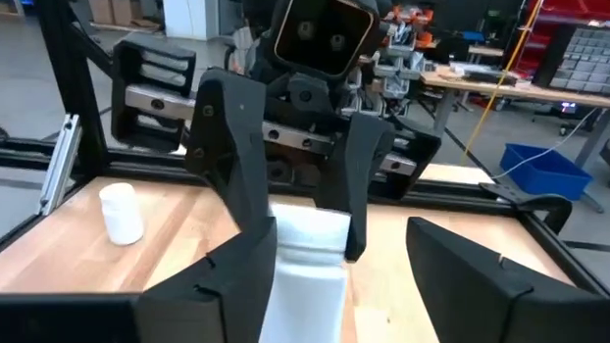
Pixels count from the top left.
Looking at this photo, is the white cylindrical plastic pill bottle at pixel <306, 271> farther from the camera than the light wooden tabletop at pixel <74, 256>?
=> No
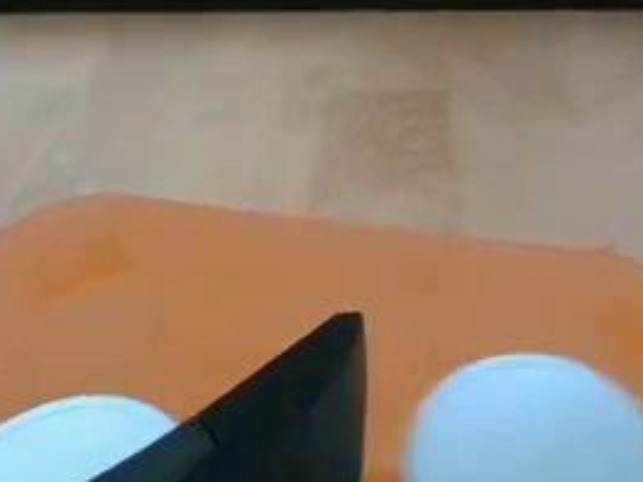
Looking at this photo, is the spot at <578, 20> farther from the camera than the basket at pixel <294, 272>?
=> Yes
